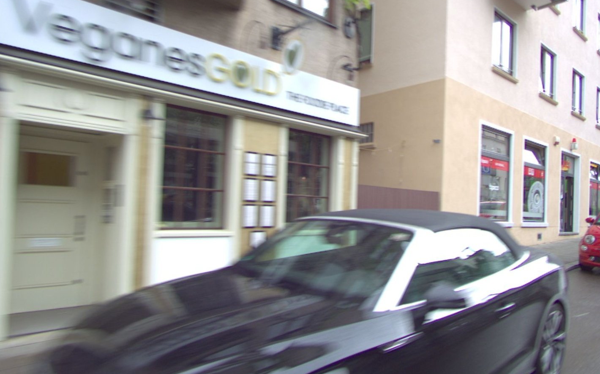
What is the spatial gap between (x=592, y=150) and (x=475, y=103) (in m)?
9.35

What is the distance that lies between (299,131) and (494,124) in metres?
6.66

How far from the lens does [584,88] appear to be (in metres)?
16.3

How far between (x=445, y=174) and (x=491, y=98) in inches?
115

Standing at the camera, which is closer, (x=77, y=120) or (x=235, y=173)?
(x=77, y=120)

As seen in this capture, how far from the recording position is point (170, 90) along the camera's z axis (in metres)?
4.94

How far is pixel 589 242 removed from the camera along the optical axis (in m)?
8.84

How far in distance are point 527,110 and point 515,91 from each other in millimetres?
932

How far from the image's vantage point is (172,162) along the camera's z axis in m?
12.3

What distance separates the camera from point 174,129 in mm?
8518

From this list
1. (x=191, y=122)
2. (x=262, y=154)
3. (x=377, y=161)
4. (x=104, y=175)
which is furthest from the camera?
(x=377, y=161)

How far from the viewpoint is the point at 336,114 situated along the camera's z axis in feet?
23.0

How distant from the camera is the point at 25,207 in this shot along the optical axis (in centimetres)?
489

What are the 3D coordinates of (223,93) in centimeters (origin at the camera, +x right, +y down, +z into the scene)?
(-102, -119, 557)

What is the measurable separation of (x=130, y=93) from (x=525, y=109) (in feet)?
37.4

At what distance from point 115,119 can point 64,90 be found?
0.57m

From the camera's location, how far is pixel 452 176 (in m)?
9.63

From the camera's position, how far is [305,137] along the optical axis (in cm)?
800

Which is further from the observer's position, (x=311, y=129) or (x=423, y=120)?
(x=423, y=120)

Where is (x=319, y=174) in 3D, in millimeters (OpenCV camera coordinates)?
(348, -214, 7644)

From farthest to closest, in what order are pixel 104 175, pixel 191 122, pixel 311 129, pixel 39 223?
pixel 191 122 → pixel 311 129 → pixel 104 175 → pixel 39 223

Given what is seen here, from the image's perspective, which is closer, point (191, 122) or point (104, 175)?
point (104, 175)

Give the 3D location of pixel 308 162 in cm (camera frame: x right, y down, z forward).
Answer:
(14, -37, 676)
